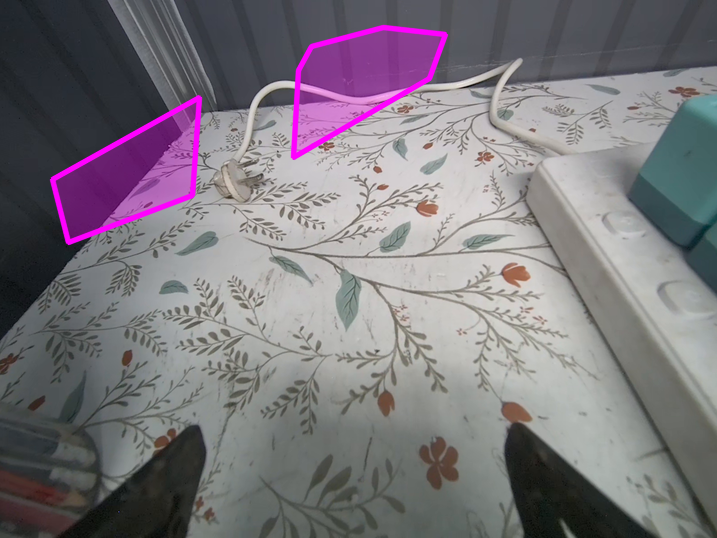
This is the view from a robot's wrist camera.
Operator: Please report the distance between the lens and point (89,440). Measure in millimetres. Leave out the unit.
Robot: 149
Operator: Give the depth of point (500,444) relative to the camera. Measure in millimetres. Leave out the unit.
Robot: 129
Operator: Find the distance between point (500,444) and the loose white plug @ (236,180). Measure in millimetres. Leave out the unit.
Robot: 237
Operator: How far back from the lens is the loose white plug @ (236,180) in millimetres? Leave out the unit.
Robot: 241
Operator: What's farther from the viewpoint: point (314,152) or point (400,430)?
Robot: point (314,152)
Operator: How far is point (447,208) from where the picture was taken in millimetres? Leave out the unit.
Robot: 218
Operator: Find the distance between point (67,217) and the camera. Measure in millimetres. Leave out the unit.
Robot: 272
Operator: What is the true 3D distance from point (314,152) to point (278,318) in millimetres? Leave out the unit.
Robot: 171
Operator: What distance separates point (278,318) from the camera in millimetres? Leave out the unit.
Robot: 181
